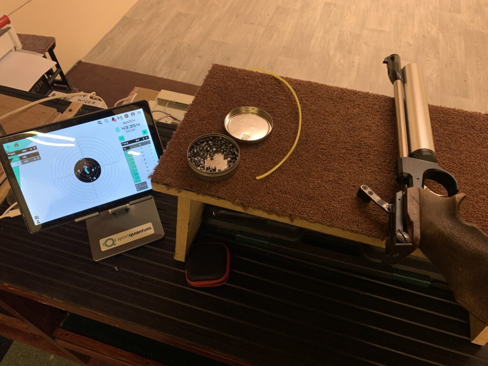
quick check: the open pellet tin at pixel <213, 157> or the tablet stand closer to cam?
The open pellet tin
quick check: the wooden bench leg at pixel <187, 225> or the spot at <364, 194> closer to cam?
The spot at <364, 194>
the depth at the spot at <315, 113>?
0.619 m
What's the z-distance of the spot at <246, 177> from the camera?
0.554 m
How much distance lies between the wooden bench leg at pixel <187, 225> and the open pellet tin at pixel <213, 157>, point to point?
0.104 m
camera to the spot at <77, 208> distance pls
0.617 m
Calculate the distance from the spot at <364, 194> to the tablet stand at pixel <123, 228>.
0.354 m
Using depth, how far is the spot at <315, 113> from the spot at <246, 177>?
0.144 m
